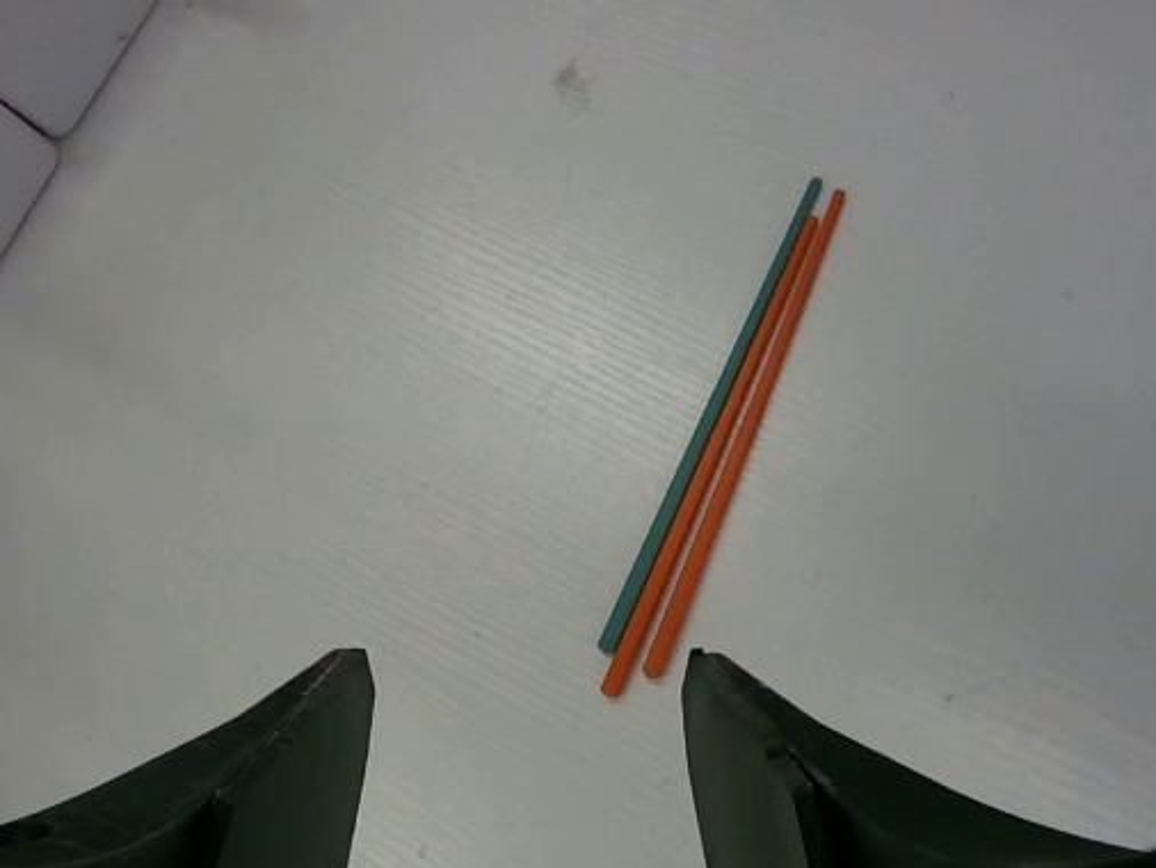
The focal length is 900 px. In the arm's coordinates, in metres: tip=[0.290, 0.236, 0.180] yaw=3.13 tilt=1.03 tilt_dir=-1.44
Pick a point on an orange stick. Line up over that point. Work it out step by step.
Orange stick: pixel (629, 649)
Going straight down, the gripper lands at: (649, 681)
Offset right in the image ≈ -0.007 m
Offset up in the image ≈ 0.011 m
Image right, in the arm's axes = (cos(yaw), sin(yaw)) = (cos(3.13), sin(3.13)) = (-1.000, 0.012)
Image up, in the arm's axes = (-sin(yaw), cos(yaw)) = (-0.012, -1.000)
Move = offset right × image right + offset up × image up = -0.007 × (-1.000, 0.012) + 0.011 × (-0.012, -1.000) = (0.007, -0.011) m
Goal = tip + move = (0.290, 0.236) + (0.007, -0.011) = (0.297, 0.225) m
Length of the move = √(0.007² + (-0.011)²) = 0.013 m
Already lined up (within 0.02 m)? 0.013 < 0.02, so yes
